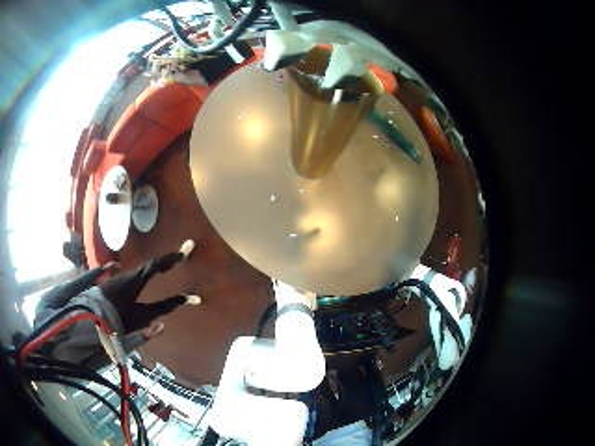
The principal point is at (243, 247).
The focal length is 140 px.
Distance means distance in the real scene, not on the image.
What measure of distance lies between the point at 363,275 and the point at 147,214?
200.3 cm

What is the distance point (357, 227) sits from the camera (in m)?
0.287

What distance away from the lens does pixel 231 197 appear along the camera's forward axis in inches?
14.75

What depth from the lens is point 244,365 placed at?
0.177 m

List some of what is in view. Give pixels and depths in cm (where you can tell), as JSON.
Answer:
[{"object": "vase", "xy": [328, 112]}, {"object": "table", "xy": [317, 205], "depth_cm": 31.2}]

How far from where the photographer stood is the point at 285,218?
0.342m

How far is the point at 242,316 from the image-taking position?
137.9cm

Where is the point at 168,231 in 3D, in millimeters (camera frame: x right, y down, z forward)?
(-847, -189, 1494)

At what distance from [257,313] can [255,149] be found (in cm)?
136.8

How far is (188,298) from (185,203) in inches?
38.76

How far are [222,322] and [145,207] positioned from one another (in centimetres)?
168.4

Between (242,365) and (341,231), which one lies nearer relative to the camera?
(242,365)

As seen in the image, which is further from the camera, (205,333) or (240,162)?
(205,333)

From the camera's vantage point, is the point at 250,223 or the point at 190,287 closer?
the point at 250,223

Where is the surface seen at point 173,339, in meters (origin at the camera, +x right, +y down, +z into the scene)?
(-1.076, 1.461, 1.827)

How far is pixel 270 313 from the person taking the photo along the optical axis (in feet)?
1.708

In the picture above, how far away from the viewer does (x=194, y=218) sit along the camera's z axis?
136.3 cm

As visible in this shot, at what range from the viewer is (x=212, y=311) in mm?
1480
